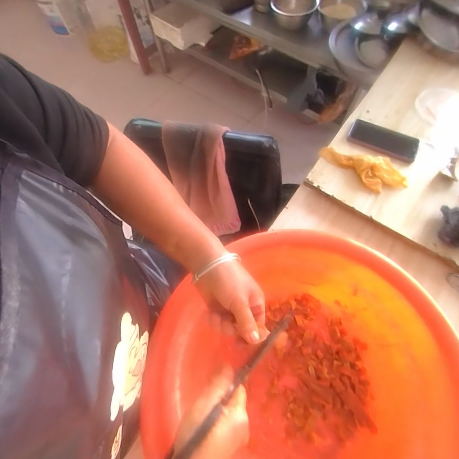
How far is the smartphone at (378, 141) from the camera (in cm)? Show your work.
Opposite edges: (350, 128), (416, 153)
True size parallel to the image plane ≈ 17.5 cm
Size in pixels = √((416 - 350)² + (153 - 128)²) = 71 px
Focal length ≈ 280 px
Distance = focal length · true size / size in pixels = 280 · 17.5 / 71 = 69.0 cm
